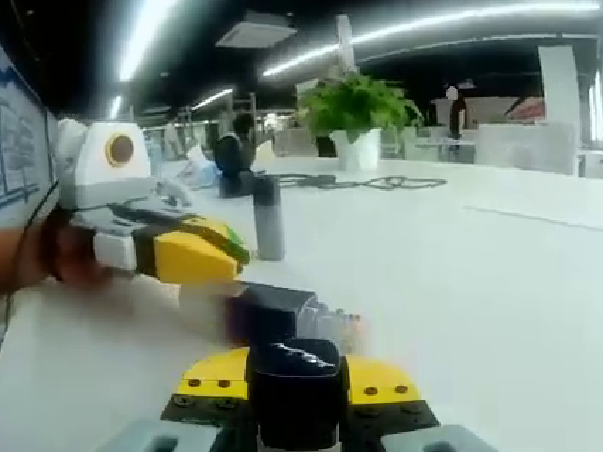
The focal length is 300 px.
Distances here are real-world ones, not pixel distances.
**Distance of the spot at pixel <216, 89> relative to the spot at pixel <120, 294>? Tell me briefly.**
My estimate is 5.53m.

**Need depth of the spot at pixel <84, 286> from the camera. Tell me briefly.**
Maybe 0.24m.

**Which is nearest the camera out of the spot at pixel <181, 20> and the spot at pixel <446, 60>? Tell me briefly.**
Should be the spot at pixel <181, 20>.

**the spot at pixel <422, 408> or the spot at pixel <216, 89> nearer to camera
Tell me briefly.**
That would be the spot at pixel <422, 408>.

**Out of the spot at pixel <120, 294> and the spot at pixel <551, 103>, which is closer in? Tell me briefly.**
The spot at pixel <120, 294> is closest.

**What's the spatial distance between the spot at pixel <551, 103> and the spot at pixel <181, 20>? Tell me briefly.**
About 5.88m, straight-line.

